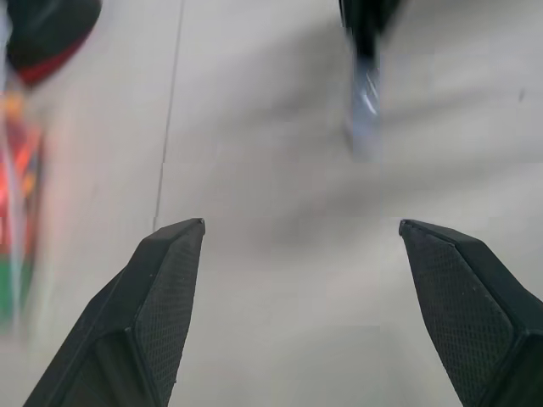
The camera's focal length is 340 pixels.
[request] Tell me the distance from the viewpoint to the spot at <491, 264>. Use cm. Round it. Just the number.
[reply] 7
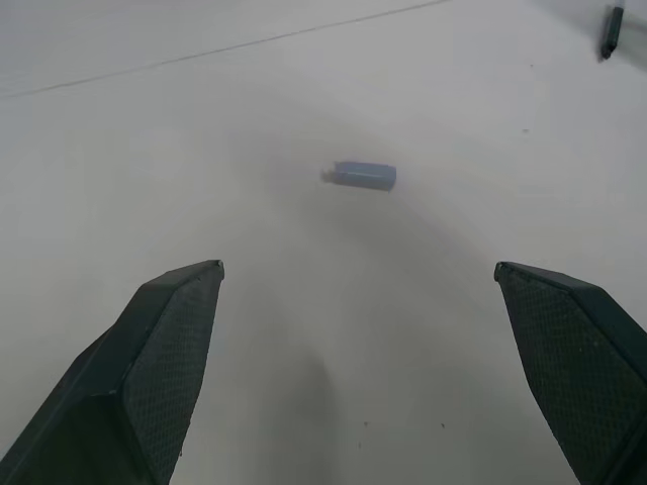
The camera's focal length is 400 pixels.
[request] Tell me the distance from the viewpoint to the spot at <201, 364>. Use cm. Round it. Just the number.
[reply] 9
